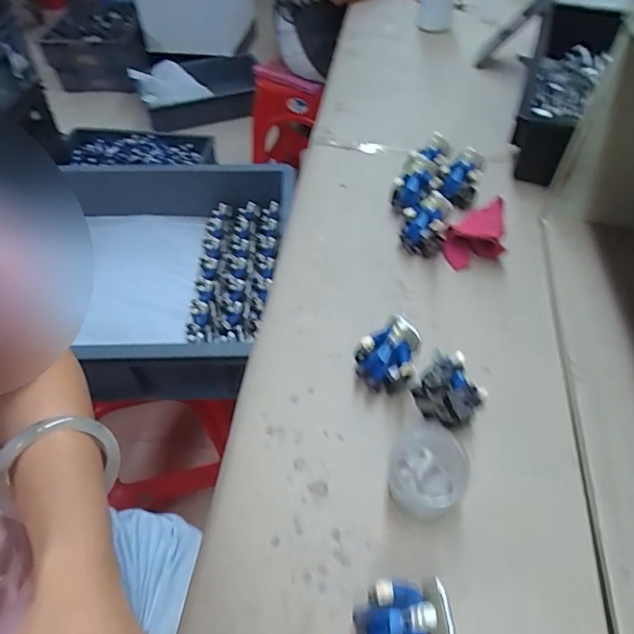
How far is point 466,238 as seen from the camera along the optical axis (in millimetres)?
504

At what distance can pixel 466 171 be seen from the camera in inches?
22.05

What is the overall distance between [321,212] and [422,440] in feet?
1.120

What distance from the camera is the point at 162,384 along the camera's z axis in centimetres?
63.6

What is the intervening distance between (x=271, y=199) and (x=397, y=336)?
595 millimetres

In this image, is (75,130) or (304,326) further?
(75,130)

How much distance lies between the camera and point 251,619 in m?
0.299

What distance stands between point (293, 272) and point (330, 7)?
1.059m

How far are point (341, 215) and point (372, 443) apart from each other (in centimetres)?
30.9

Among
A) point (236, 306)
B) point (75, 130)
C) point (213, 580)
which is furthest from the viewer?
point (75, 130)

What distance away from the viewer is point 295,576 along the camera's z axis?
0.313 meters

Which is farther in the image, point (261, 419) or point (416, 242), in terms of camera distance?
point (416, 242)

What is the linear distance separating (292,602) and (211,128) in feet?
8.144

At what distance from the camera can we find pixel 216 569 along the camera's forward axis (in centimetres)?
31.5

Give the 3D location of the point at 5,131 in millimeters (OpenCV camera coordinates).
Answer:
(-881, -525, 1324)

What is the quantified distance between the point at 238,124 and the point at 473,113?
5.255ft

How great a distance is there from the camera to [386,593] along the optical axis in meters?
0.276

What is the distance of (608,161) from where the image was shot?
493 mm

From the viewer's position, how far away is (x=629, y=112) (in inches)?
17.47

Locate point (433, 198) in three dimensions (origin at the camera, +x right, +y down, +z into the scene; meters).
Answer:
(0.123, -0.125, 0.495)

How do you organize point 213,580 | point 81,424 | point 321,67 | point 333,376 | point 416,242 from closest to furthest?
point 81,424 < point 213,580 < point 333,376 < point 416,242 < point 321,67

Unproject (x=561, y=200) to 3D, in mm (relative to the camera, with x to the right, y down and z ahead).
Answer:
(281, -134, 538)

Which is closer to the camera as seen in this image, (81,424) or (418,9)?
(81,424)
